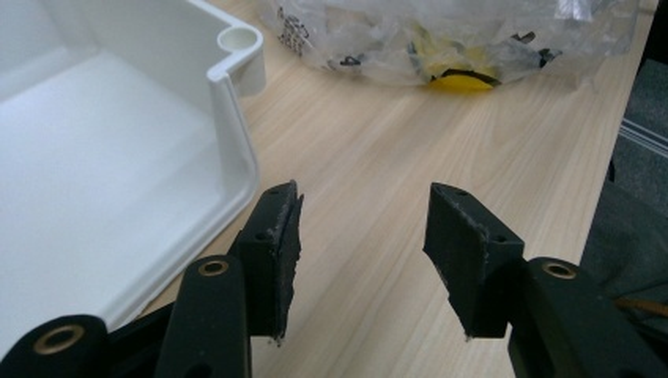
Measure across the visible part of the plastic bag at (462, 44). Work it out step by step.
Real span ≈ 25.1 cm
Endpoints: (285, 44), (627, 44)
Apparent span = 627 − 285 = 342 px
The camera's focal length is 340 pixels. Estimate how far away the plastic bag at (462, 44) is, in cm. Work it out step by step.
Distance = focal length × real span ÷ apparent span = 340 × 25.1 ÷ 342 = 25.0 cm
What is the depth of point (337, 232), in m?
0.189
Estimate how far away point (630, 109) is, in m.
1.162
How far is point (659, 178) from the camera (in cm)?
102.4
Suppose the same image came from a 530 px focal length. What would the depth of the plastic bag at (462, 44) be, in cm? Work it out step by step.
Distance = focal length × real span ÷ apparent span = 530 × 25.1 ÷ 342 = 38.9 cm
